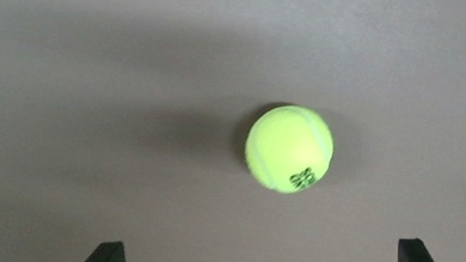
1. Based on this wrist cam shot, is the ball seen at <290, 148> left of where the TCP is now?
No
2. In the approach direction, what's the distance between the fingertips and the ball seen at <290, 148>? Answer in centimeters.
19.0
